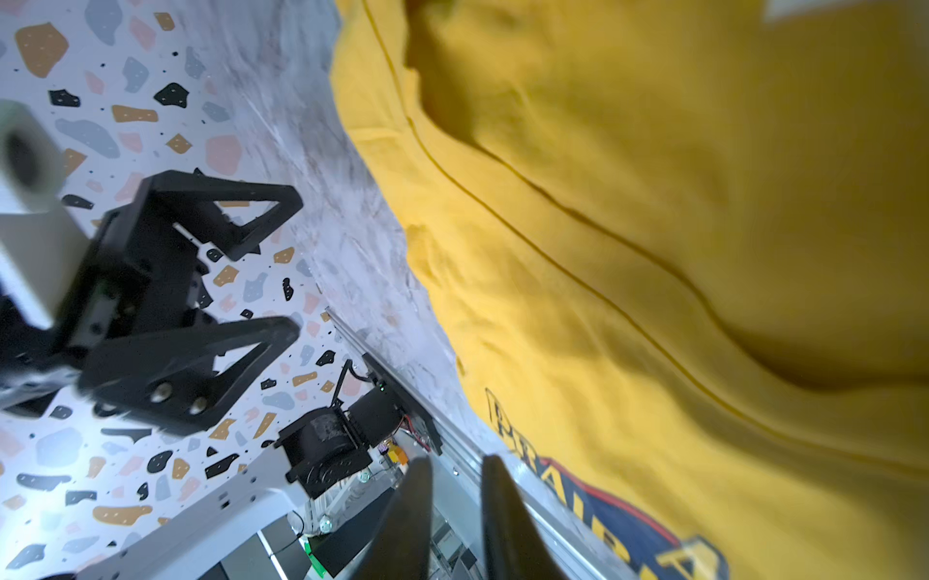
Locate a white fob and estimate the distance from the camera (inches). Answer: Not in frame.
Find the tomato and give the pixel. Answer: Not in view.
